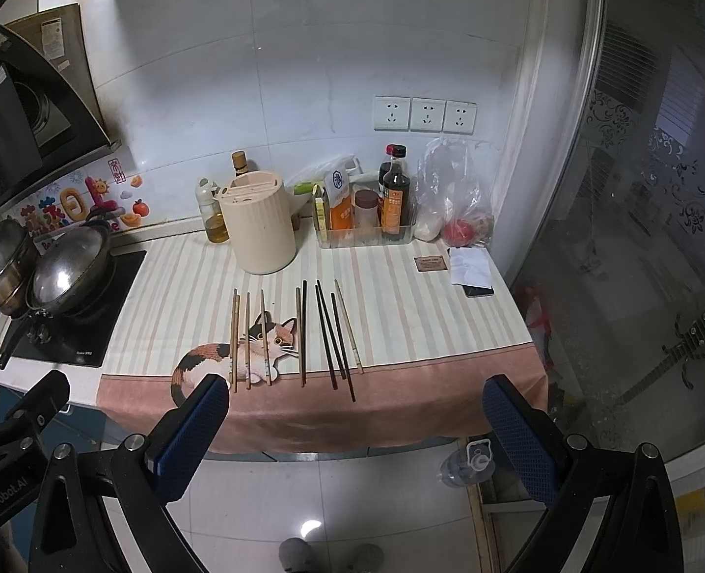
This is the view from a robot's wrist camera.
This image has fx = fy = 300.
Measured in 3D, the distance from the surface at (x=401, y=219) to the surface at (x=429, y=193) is 87 mm.
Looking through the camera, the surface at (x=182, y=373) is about 470 mm away.
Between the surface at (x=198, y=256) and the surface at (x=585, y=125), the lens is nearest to the surface at (x=585, y=125).
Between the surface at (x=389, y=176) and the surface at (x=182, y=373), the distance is 554 mm.
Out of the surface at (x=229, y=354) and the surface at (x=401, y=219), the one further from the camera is the surface at (x=401, y=219).
